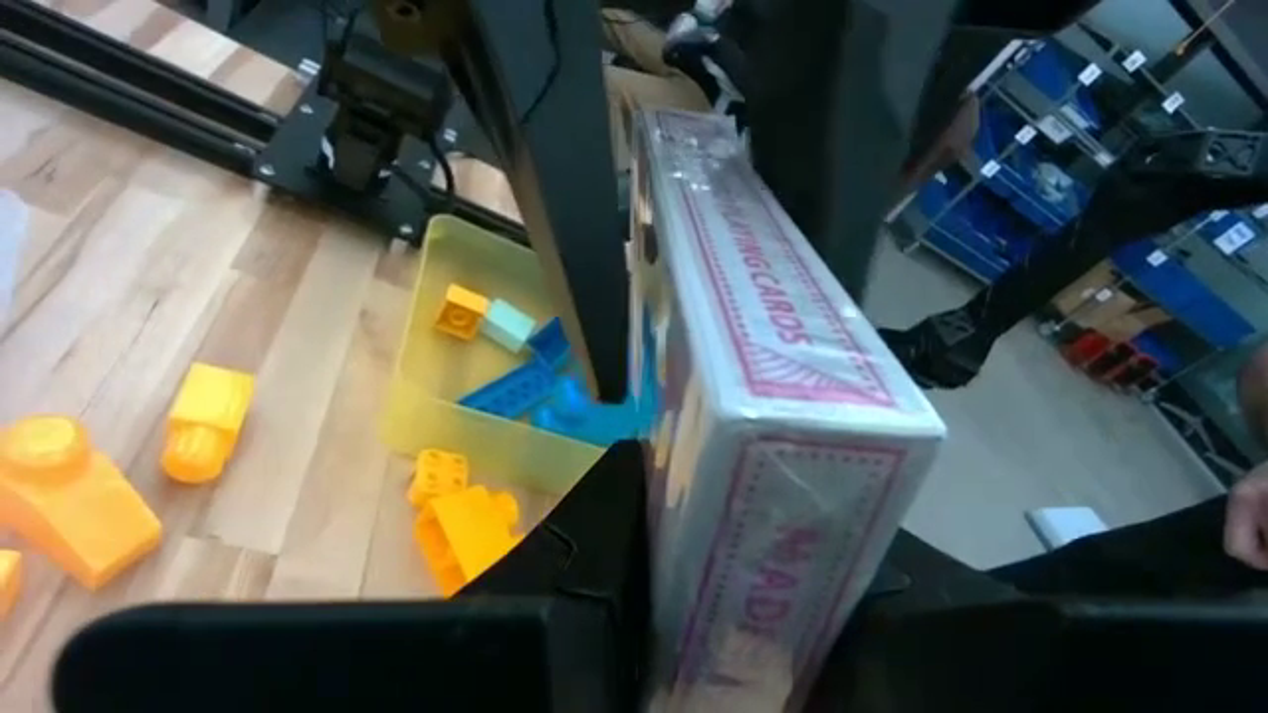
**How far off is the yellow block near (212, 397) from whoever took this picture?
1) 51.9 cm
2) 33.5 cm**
2) 33.5 cm

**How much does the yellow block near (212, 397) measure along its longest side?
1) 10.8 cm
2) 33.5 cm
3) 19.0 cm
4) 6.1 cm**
4) 6.1 cm

